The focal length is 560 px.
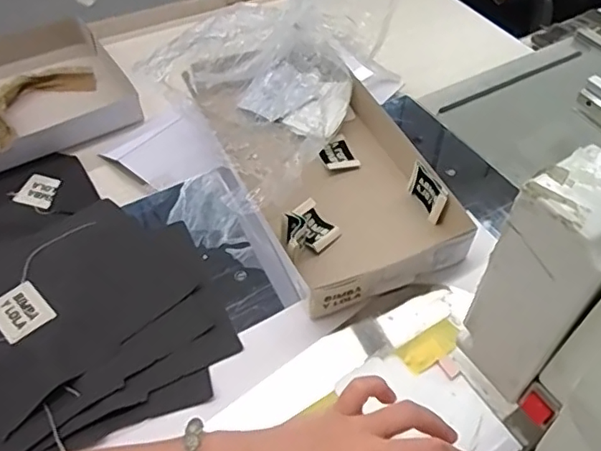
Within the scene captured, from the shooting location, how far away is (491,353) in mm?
282

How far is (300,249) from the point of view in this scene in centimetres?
49.1

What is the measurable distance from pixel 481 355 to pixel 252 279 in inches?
9.14

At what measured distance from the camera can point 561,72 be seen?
703mm

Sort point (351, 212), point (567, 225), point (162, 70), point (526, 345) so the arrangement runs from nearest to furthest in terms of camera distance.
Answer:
point (567, 225) < point (526, 345) < point (162, 70) < point (351, 212)

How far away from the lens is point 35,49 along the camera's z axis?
679 mm

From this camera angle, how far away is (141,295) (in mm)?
464

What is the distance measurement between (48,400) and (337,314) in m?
0.21

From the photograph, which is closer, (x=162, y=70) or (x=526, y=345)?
(x=526, y=345)

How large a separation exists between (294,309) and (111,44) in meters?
0.46

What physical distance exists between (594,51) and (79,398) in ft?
2.41

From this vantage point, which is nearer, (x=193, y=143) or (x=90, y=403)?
(x=90, y=403)

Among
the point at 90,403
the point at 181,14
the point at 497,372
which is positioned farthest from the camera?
the point at 181,14

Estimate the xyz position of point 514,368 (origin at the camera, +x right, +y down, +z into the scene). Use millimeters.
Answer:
(103, 67, 269)

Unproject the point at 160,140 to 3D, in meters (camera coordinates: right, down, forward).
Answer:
(-0.145, -0.091, 0.587)

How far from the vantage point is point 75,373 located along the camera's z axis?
1.343 ft

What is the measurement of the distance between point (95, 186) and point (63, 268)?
0.10 metres

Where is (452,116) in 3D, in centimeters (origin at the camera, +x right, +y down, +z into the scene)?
(18.1, -13.0, 64.5)

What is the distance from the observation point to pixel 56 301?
1.483 ft

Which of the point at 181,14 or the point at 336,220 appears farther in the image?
the point at 181,14

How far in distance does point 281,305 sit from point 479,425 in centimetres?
17.3

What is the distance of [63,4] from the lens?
96.0 cm

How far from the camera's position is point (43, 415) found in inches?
15.52
